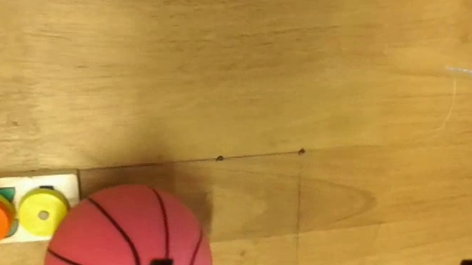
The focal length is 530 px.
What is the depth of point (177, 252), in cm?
34.0
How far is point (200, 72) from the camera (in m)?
0.394
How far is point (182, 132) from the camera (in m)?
0.410
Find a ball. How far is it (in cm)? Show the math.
Location: (131, 225)
Edge pixels: (45, 259), (211, 262)
Size in the image = √((211 - 45)² + (262 - 259)²) = 166 px
Actual size ≈ 11.0 cm
Depth = focal length × actual size / size in the image = 530 × 11.0 / 166 = 35.1 cm
